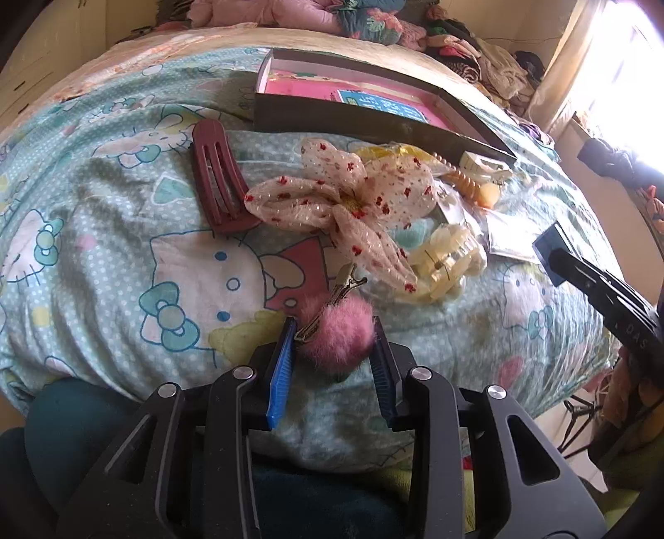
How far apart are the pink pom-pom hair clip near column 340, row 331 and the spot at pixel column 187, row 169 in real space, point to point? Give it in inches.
About 5.9 inches.

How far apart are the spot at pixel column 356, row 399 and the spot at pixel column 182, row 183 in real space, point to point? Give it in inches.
About 6.6 inches.

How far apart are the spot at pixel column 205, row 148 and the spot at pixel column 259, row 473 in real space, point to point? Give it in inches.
About 8.2 inches.

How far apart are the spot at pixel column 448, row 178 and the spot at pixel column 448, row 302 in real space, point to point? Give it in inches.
About 4.6 inches.

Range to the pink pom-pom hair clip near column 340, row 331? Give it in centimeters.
About 9.9 centimeters.

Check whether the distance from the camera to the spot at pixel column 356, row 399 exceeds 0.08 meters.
Yes.

